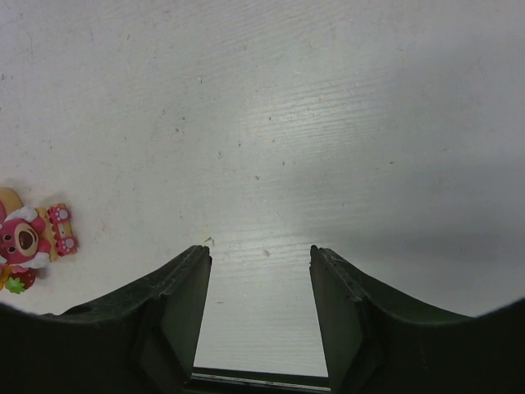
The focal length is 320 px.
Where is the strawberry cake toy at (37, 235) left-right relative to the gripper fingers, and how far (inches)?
7.0 inches to the left
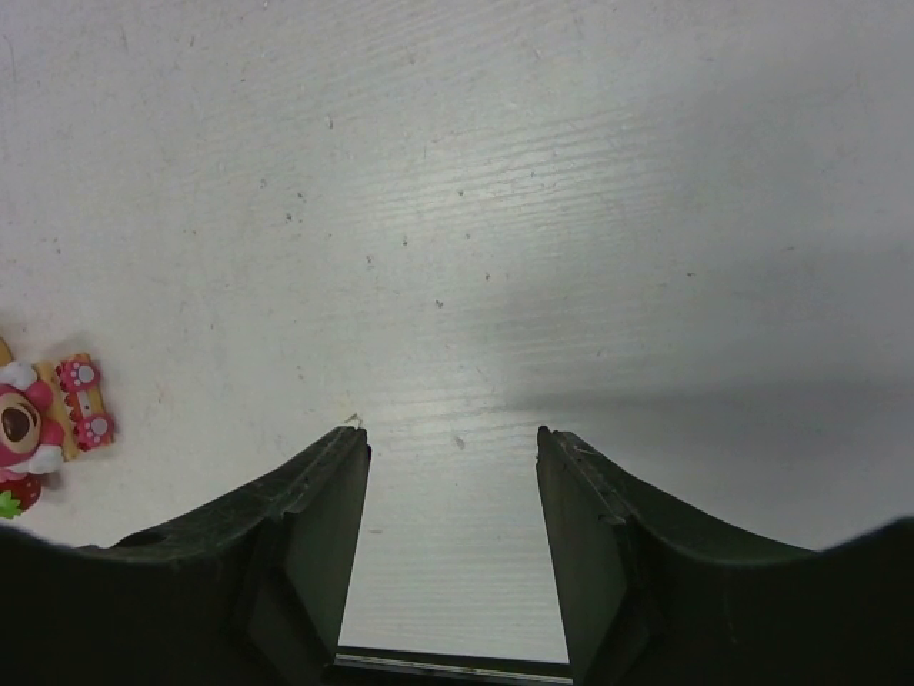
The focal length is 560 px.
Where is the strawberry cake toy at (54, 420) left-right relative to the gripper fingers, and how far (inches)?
7.0 inches to the left
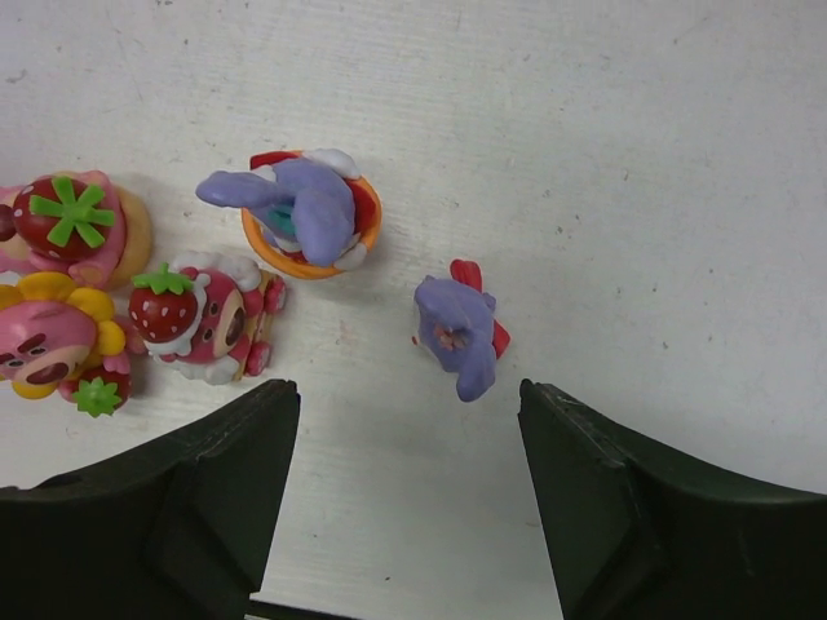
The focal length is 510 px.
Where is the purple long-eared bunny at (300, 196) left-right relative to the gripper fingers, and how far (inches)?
1.0 inches to the left
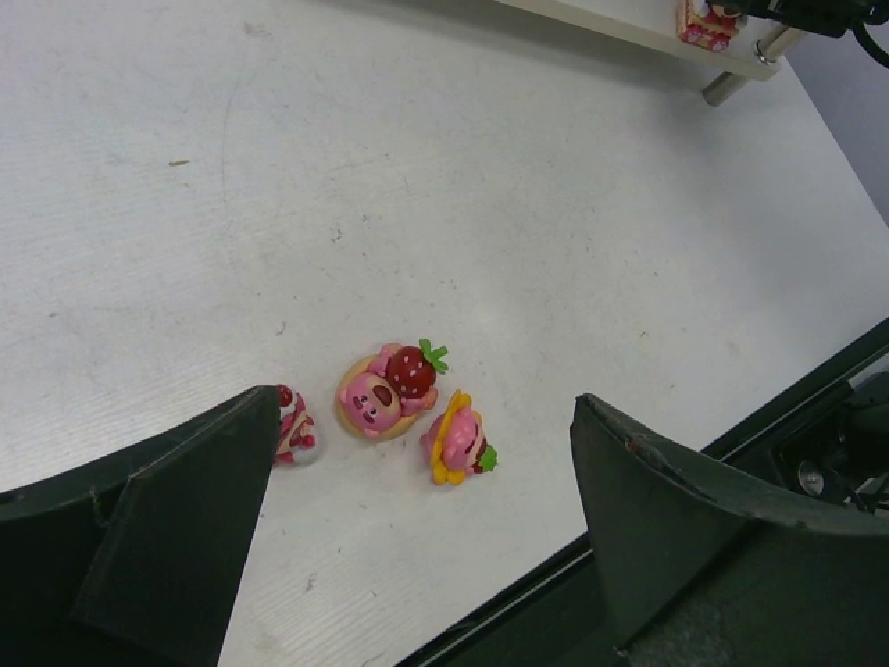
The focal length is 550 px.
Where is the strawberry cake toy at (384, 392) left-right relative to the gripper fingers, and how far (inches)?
1.2 inches to the left
